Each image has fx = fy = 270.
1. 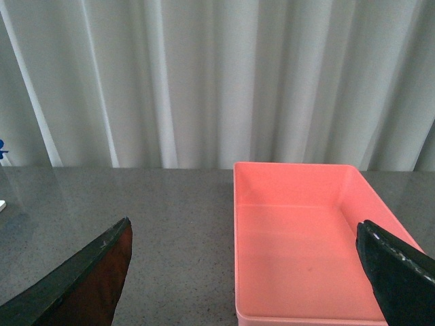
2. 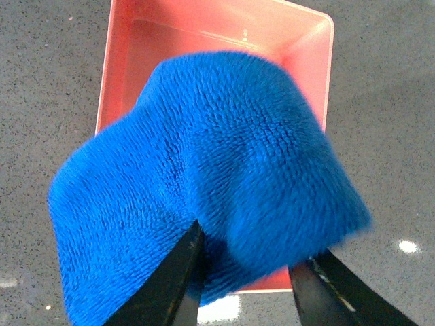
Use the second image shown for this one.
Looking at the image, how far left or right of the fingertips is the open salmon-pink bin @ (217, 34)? 0.9 centimetres left
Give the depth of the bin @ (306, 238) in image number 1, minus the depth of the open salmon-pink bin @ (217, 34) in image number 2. 13.0 centimetres
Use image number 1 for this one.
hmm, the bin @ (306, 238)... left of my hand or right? right
